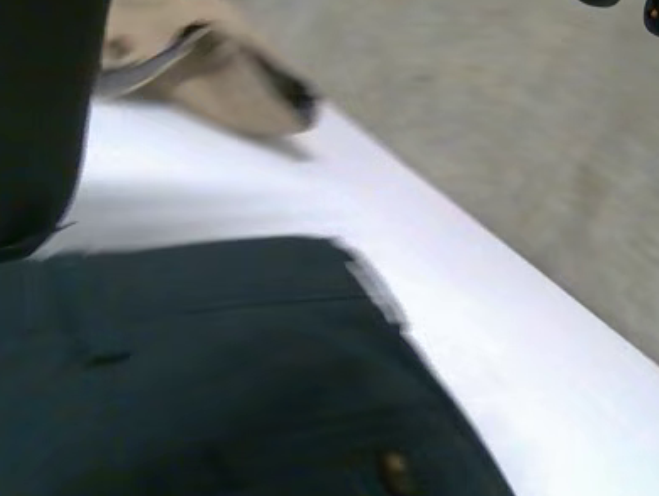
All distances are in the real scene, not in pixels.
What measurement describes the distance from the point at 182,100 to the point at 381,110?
30.3 cm

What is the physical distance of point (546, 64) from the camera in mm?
681

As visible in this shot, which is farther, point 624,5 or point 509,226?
point 509,226

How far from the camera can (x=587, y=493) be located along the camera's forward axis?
1.325 feet

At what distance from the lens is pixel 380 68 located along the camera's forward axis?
0.819 metres

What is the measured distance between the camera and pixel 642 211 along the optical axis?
2.080ft

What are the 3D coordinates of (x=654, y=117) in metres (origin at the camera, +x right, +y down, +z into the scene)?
(0.320, -0.127, 0.617)

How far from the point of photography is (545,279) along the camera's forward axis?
69.1 cm

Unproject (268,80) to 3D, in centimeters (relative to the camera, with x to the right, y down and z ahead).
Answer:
(-5.2, -14.5, 57.3)

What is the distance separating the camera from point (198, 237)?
17.62 inches

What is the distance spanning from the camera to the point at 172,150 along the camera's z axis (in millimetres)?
535

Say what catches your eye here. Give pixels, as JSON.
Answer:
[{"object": "small button", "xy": [395, 473]}]

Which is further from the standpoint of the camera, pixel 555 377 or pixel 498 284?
pixel 498 284

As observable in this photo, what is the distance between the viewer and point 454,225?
69.7cm

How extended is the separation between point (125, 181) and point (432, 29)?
1.479 feet

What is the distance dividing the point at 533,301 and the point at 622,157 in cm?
17.5

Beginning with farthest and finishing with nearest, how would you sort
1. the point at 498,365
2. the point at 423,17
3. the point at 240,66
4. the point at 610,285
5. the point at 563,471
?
the point at 423,17 > the point at 610,285 > the point at 240,66 > the point at 498,365 > the point at 563,471
